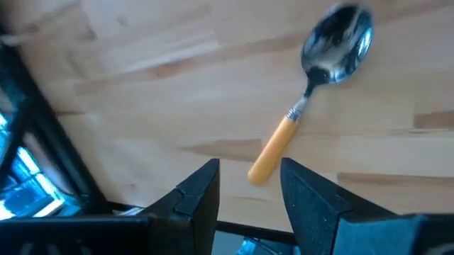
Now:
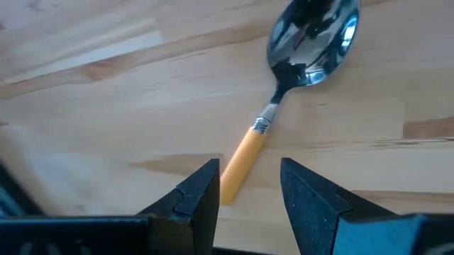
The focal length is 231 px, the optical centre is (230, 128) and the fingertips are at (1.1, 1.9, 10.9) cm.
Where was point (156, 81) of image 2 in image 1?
[209, 79]
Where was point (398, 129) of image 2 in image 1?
[409, 119]
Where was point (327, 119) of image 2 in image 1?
[348, 110]
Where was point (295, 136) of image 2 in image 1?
[321, 124]
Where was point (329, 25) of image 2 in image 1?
[348, 38]
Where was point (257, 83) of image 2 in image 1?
[292, 82]
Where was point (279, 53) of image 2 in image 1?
[310, 58]
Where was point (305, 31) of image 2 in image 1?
[331, 41]
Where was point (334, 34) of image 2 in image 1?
[353, 44]
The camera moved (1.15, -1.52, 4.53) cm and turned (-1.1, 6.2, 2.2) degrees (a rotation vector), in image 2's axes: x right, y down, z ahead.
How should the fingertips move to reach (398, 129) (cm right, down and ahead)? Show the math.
In image 1: (409, 119)
Lens distortion: small
Without the rotation = (409, 119) rotated by (1.1, -6.2, -2.2) degrees = (372, 109)
Disparity in x = 372 - 398 = -26 px
Pixels from centre = 372 - 230 = 142 px
Depth = (focal length × move right - pixels from centre × move ahead) / disparity = (231 × 1.15 - 142 × 4.53) / (-26) = (265.65 - 643.26) / (-26) = -377.61 / (-26) = 14.5 cm
Right of the camera = (x - centre x) × depth / focal length = (398 - 230) × 14.5 / 231 = 10.5 cm
Down from the camera = (y - centre y) × depth / focal length = (129 - 128) × 14.5 / 231 = 0.1 cm
Offset = (right, down, depth) - fingertips = (10.5, 0.1, 14.5) - (1.1, 1.9, 10.9) = (9.4, -1.8, 3.6) cm
Is that point where the fingertips would close? no
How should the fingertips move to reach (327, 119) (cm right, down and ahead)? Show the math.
In image 1: (348, 110)
Lens distortion: small
Without the rotation = (348, 110) rotated by (1.1, -6.2, -2.2) degrees = (317, 103)
Disparity in y = 103 - 119 = -16 px
Pixels from centre = 103 - 128 = -25 px
Depth = (focal length × move down - pixels from centre × move ahead) / disparity = (231 × (-1.52) - (-25) × 4.53) / (-16) = (-351.12 - (-113.25)) / (-16) = -237.87 / (-16) = 14.9 cm
Right of the camera = (x - centre x) × depth / focal length = (327 - 230) × 14.9 / 231 = 6.3 cm
Down from the camera = (y - centre y) × depth / focal length = (119 - 128) × 14.9 / 231 = -0.6 cm
Offset = (right, down, depth) - fingertips = (6.3, -0.6, 14.9) - (1.1, 1.9, 10.9) = (5.2, -2.5, 4.0) cm
Is that point where the fingertips would close? no
